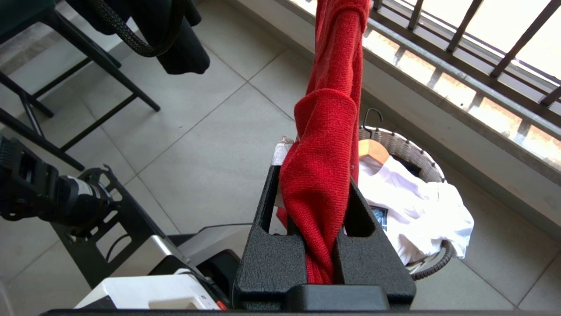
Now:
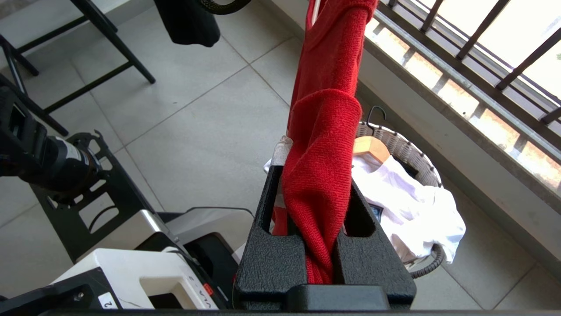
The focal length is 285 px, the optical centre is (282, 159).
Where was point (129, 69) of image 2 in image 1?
[135, 100]
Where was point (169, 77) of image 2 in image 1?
[173, 102]
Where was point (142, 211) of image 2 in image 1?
[152, 237]
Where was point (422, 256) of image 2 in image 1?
[431, 254]
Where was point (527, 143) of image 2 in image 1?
[531, 127]
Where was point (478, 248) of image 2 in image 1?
[498, 239]
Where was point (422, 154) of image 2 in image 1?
[422, 151]
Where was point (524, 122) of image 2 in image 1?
[525, 106]
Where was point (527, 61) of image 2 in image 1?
[519, 43]
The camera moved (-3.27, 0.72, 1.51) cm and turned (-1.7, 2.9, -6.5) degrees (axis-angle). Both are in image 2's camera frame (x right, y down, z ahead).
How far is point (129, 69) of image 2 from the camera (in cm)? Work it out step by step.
Match in image 1: (135, 100)
Lens distortion: small
With the camera's turn undone = (135, 100) rotated by (1.7, -2.9, 6.5) degrees = (124, 72)
Disparity in x = 124 - 129 = -5 px, too small to triangulate
Depth ≈ 122.5 cm
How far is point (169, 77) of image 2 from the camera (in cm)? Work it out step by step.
Match in image 1: (173, 102)
Lens distortion: small
With the camera's turn undone = (173, 102) rotated by (1.7, -2.9, 6.5) degrees = (163, 79)
Disparity in x = 163 - 169 = -6 px, too small to triangulate
Depth ≈ 119.1 cm
